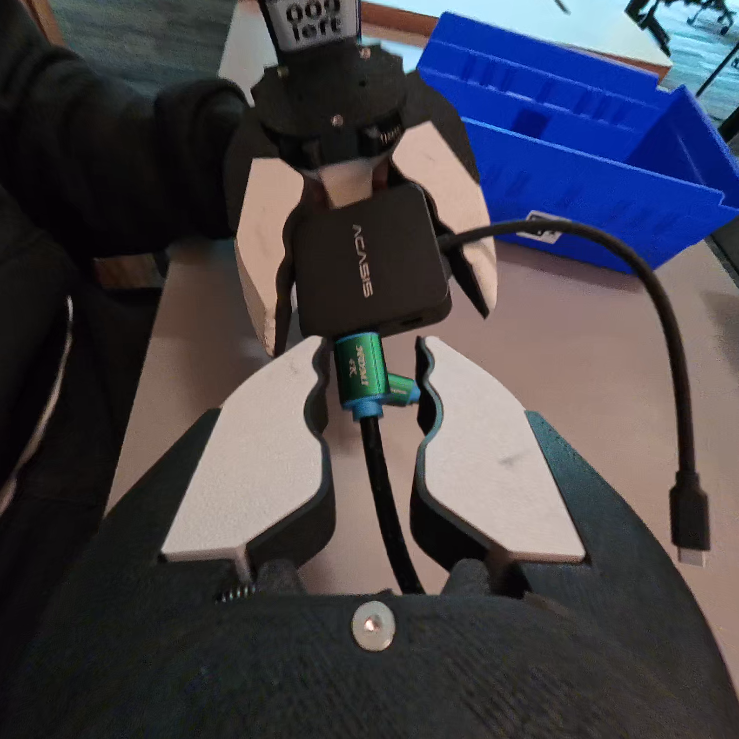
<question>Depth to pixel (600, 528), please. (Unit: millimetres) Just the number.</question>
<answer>66</answer>
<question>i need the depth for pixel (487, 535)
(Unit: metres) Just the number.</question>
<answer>0.065</answer>
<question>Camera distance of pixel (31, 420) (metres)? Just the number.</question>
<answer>0.257</answer>
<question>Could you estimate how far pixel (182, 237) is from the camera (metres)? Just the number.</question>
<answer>0.297</answer>
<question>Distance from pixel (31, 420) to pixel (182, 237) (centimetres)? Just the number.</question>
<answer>16.6</answer>
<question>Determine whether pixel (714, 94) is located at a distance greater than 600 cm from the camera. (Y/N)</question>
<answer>N</answer>
